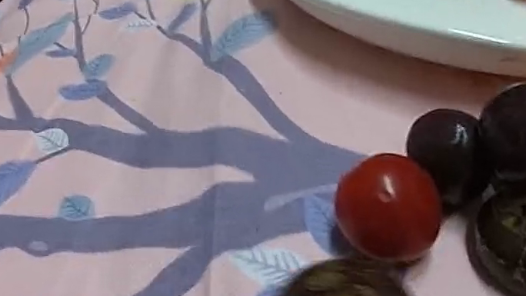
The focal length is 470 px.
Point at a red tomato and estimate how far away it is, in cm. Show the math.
Pixel: (387, 205)
Edges: (334, 199), (441, 214)
Apparent span = √((441 − 334)² + (214 − 199)²) = 108 px
Real span ≈ 3.1 cm
Distance from the camera = focal length × real span ÷ apparent span = 470 × 3.1 ÷ 108 = 13.5 cm
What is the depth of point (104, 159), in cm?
18.0
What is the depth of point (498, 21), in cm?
21.8
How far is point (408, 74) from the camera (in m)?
0.20
